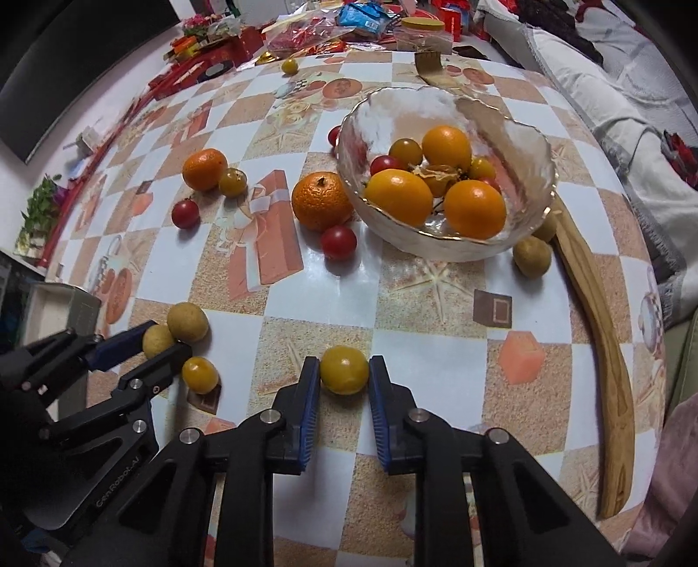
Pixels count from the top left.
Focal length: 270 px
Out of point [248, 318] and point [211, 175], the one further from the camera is point [211, 175].
